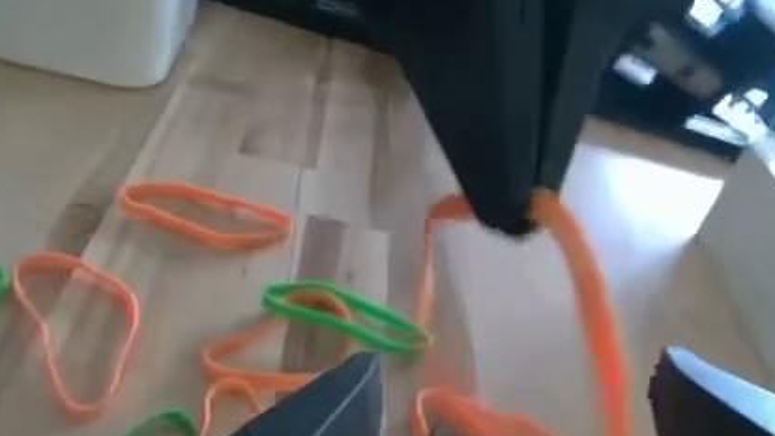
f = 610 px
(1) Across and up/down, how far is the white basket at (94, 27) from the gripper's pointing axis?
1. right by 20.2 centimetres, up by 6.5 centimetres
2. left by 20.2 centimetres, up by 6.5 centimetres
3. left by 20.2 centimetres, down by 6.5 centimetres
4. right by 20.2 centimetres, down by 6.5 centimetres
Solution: 2. left by 20.2 centimetres, up by 6.5 centimetres
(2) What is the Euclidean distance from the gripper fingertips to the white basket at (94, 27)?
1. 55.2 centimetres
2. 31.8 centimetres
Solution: 2. 31.8 centimetres
